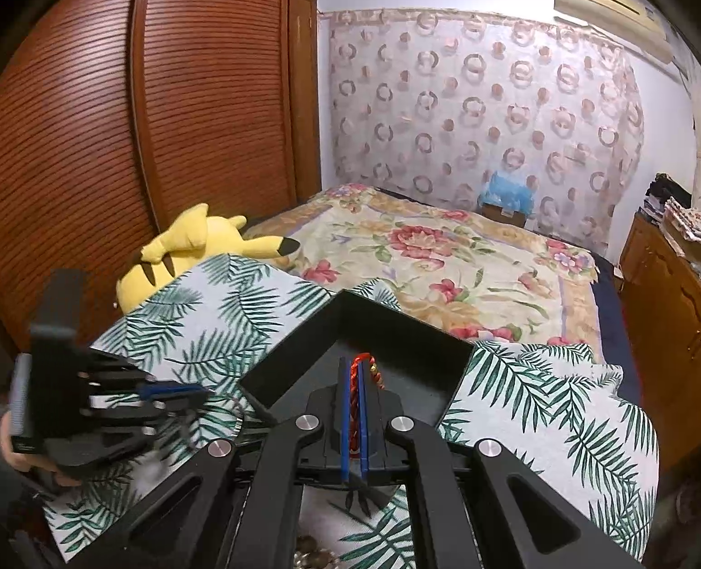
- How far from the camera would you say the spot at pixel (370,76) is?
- About 64.8 in
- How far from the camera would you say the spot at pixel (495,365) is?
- About 9.5 in
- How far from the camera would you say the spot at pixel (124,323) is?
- About 11.9 in
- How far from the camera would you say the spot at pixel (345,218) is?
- About 47.2 in
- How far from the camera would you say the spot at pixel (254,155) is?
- About 41.8 in
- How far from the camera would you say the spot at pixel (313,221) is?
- About 43.7 in
